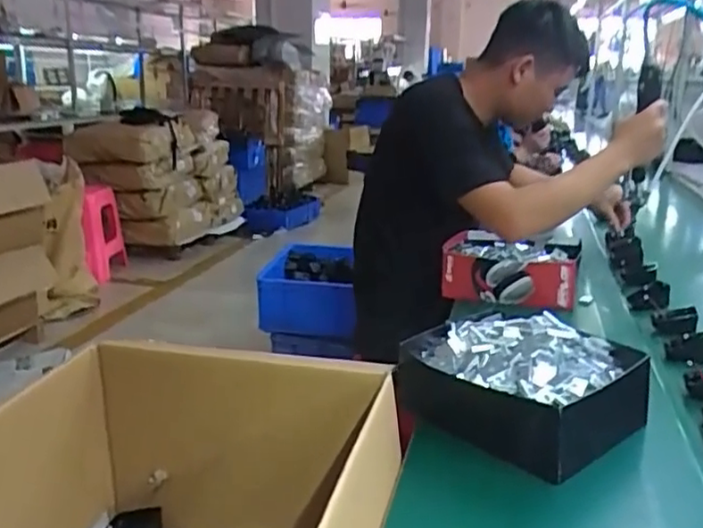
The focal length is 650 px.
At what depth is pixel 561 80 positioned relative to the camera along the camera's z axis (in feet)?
4.63

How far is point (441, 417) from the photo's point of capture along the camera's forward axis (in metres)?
0.73

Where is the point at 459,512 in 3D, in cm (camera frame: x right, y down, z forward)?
(10.7, 24.8, 64.9)

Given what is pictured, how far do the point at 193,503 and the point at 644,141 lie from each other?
3.253ft

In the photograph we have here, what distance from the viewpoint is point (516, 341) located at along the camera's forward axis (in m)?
0.78

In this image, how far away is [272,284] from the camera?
2.03 meters

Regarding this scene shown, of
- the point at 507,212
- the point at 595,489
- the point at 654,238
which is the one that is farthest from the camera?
the point at 654,238

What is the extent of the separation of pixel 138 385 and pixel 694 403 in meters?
0.69

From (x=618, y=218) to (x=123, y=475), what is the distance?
1229mm

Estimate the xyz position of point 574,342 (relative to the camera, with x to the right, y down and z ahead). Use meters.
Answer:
(0.268, 0.095, 0.784)

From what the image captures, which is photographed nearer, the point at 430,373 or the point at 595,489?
the point at 595,489

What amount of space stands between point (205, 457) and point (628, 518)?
1.566 ft

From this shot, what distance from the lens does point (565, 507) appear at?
24.24 inches

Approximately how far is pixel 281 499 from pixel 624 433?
40.2cm

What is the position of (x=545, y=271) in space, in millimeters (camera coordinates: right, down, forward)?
(334, 13, 1119)

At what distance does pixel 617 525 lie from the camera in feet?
1.96

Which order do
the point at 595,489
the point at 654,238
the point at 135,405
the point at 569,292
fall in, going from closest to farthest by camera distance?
1. the point at 595,489
2. the point at 135,405
3. the point at 569,292
4. the point at 654,238

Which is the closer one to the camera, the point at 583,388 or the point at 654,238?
the point at 583,388

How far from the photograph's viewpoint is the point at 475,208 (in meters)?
1.28

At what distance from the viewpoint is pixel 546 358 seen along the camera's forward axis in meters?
0.74

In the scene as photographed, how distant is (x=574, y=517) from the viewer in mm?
603

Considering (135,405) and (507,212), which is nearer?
(135,405)

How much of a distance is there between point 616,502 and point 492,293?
569 millimetres
